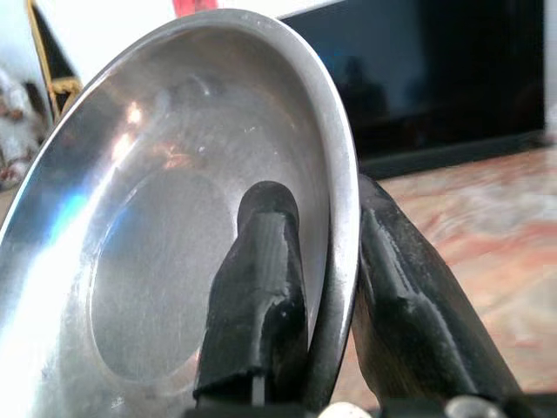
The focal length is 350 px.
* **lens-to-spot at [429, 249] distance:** 6.5 cm
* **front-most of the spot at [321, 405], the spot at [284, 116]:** the spot at [321, 405]
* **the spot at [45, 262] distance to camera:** 17.5 cm
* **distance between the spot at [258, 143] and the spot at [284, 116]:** 1.6 cm
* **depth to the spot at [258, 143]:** 12.9 cm
